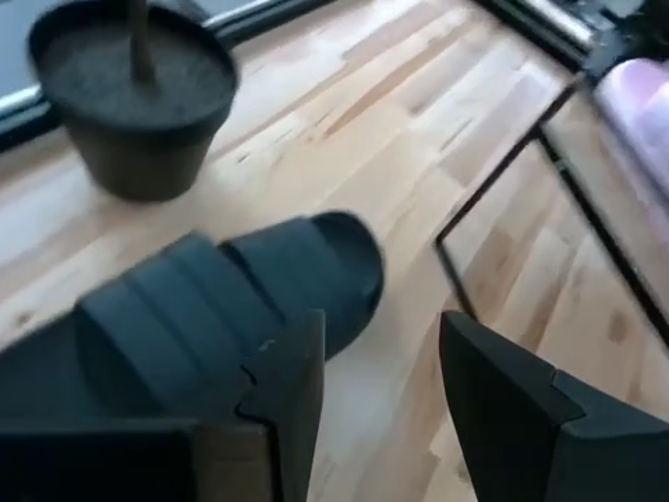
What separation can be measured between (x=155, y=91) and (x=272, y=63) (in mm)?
218

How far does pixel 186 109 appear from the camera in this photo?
29.8 centimetres

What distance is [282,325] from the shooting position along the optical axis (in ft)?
0.792

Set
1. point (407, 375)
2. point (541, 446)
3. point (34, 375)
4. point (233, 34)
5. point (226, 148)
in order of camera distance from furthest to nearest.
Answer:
1. point (233, 34)
2. point (226, 148)
3. point (407, 375)
4. point (34, 375)
5. point (541, 446)

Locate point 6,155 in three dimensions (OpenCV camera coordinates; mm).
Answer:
(-242, -70, 338)

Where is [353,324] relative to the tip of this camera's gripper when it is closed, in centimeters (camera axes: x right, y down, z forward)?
(-0.1, 3.0, 19.9)

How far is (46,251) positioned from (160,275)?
5.48 inches

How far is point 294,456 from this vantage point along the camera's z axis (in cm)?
6.8

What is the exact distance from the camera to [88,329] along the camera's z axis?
0.219 metres

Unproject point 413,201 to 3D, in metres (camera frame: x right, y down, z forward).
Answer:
(0.078, -0.048, 0.442)

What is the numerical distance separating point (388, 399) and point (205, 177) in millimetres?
232

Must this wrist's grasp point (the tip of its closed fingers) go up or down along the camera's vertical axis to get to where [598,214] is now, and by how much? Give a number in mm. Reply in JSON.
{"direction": "up", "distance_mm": 42}

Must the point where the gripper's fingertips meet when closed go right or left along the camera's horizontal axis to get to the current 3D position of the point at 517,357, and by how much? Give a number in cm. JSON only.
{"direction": "right", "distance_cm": 1.8}

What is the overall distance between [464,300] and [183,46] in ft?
0.988

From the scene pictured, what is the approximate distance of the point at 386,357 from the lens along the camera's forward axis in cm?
34.6

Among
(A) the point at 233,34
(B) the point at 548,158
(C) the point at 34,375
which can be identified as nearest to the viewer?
(C) the point at 34,375

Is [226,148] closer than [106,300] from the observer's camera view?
No

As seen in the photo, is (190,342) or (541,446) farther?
(190,342)

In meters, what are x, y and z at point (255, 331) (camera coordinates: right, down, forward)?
(-0.039, 0.040, 0.228)

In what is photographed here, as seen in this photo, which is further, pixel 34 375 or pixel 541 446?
pixel 34 375

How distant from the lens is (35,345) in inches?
8.54

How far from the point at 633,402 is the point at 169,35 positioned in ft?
1.603

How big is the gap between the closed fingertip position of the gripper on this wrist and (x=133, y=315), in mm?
151

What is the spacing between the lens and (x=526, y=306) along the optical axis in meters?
0.415

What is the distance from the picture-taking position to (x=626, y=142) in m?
0.284

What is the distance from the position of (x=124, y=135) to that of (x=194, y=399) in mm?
157

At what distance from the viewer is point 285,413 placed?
6.1cm
